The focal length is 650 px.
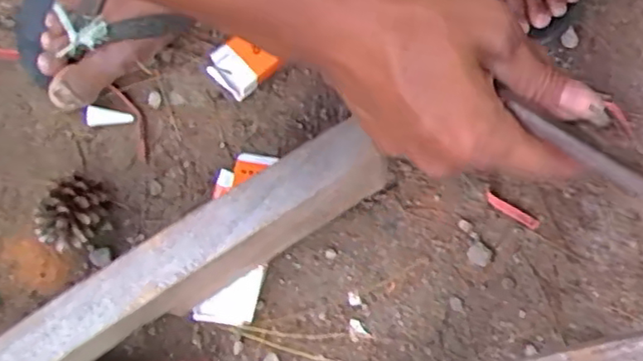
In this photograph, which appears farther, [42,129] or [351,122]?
[42,129]

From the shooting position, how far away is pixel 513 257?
516 mm

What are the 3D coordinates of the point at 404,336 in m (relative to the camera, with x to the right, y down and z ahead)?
(0.064, 0.120, 0.496)

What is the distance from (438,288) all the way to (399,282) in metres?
0.031

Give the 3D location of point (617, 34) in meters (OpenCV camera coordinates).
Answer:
(0.259, -0.128, 0.567)

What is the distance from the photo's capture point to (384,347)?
0.493 meters

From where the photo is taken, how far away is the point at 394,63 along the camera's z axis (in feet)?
0.883

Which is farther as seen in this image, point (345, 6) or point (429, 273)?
point (429, 273)

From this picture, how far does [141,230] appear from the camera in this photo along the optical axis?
1.665 ft

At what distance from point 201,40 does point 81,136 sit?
127 millimetres

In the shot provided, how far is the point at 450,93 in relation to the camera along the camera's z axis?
268 mm

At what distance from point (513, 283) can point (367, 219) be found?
125mm

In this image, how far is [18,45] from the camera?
0.536m

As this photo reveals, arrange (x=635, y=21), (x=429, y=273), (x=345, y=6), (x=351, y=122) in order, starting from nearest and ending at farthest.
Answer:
(x=345, y=6) < (x=351, y=122) < (x=429, y=273) < (x=635, y=21)

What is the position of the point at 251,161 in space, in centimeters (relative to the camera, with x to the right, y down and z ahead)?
(-5.7, -1.6, 52.7)

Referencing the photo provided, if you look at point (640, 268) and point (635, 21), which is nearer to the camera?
point (640, 268)

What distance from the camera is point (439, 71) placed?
0.873ft

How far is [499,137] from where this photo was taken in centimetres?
27.4

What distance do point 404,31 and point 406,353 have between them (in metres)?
0.299

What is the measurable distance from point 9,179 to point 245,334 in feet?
0.740

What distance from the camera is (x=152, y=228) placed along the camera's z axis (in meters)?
0.513

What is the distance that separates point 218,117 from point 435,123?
0.295 m

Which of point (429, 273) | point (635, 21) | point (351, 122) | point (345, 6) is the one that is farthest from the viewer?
point (635, 21)
